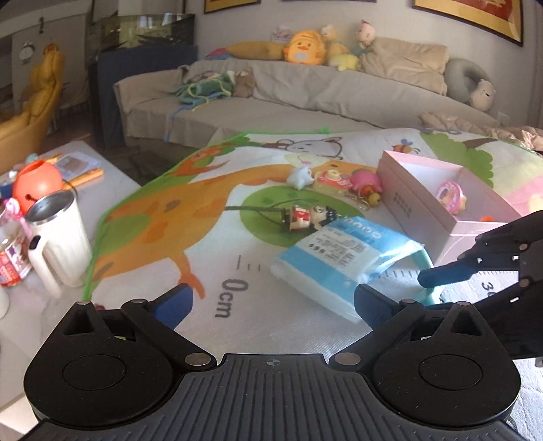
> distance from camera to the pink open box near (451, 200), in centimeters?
Approx. 33.5 cm.
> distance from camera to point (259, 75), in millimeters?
Approx. 1490 mm.
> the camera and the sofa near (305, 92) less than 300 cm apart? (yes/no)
Yes.
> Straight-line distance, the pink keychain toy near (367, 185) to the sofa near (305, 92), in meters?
Approx. 1.247 m.
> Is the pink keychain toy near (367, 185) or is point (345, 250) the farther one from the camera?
The pink keychain toy near (367, 185).
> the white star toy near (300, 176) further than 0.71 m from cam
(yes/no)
No.
